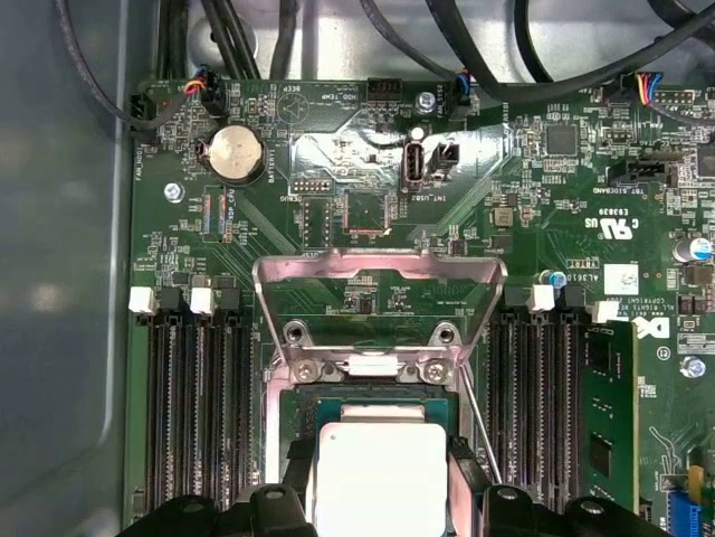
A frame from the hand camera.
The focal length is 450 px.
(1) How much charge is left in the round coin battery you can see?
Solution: I can't tell how much charge the battery has left from a photo.
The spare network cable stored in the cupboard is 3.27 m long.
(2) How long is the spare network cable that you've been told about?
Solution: 3.27 m
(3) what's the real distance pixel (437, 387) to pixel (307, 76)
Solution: 5.3 inches
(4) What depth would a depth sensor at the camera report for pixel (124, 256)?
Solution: 6.4 inches
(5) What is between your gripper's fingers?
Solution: A silver-topped computer processor
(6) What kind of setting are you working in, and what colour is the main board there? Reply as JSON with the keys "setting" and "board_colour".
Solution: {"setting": "inside an open metal computer case", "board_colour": "green"}
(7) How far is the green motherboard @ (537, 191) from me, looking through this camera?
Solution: 6.6 inches
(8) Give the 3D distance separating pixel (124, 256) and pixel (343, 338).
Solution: 3.4 inches
